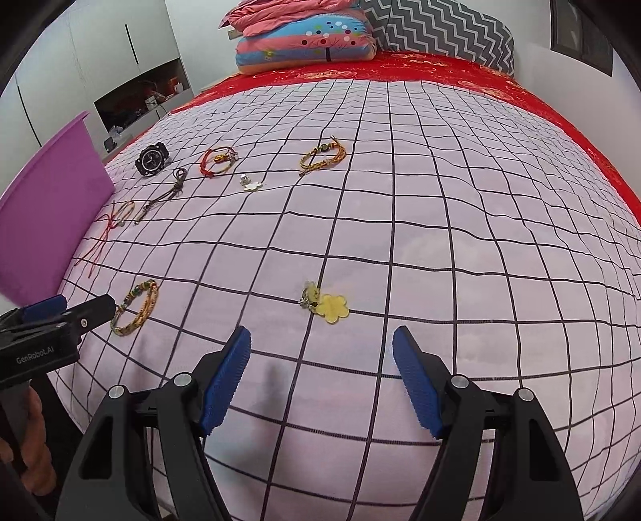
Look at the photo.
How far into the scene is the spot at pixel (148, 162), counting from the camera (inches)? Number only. 12.5
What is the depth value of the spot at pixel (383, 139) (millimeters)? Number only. 274
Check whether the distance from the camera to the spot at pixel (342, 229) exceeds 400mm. nope
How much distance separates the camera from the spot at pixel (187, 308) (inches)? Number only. 6.5
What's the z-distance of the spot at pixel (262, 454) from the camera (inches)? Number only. 4.2
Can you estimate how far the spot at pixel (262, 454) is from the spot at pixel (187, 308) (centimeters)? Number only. 11.5
